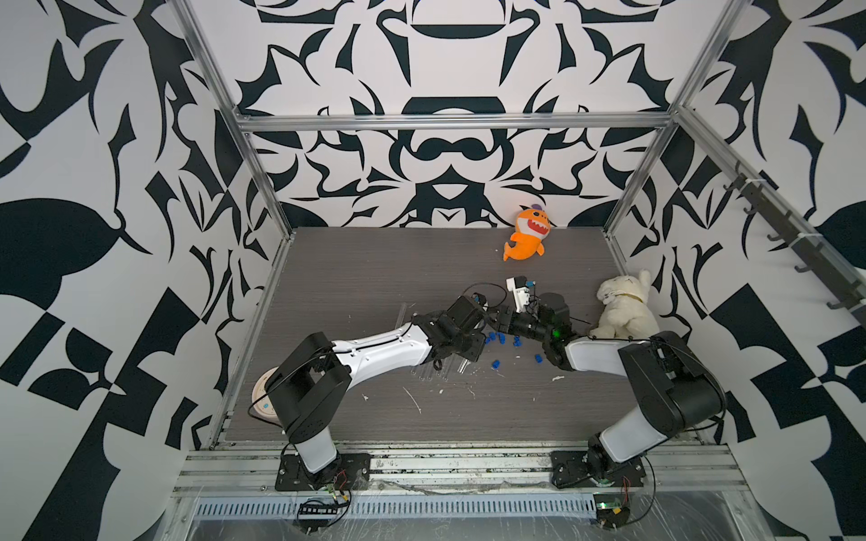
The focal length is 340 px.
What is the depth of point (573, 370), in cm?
69.2
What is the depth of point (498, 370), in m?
0.903
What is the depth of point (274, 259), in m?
1.221
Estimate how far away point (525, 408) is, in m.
0.842
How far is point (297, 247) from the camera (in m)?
1.229
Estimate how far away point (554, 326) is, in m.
0.736
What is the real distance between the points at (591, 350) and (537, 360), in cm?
31.1
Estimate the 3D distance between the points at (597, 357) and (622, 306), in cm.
37.8
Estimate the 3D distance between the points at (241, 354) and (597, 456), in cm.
93.6
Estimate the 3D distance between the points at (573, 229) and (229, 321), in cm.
116.6
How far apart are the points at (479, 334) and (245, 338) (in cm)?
71.7
